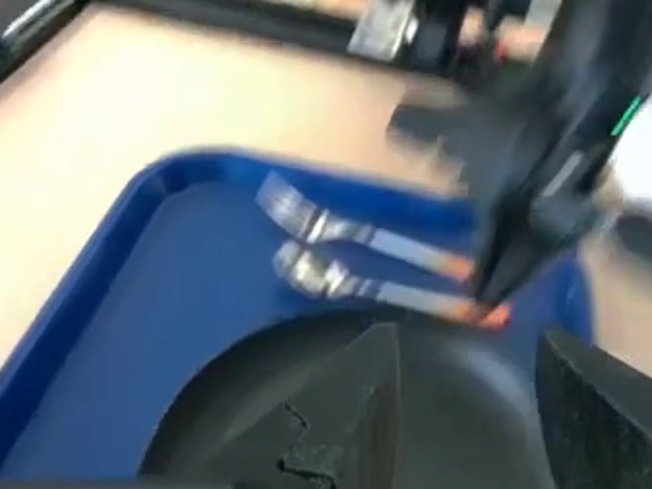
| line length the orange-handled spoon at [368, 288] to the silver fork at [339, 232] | 7cm. |
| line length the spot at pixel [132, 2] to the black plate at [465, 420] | 66cm. |
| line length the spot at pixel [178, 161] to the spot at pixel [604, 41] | 39cm. |
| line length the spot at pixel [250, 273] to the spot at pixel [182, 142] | 18cm. |
